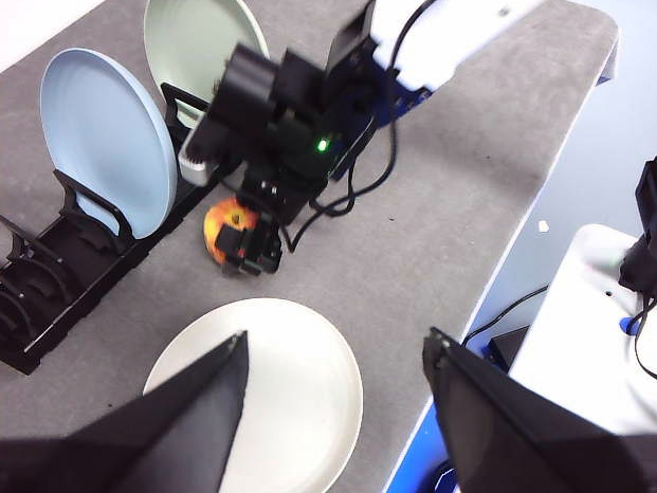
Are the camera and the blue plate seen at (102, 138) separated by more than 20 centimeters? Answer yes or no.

yes

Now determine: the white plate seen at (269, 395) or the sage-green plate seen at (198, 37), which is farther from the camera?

sage-green plate

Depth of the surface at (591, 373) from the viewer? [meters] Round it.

0.45

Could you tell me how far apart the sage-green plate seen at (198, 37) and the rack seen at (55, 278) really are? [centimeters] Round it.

32

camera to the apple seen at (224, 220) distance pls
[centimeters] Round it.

49

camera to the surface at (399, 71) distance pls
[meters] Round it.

0.32

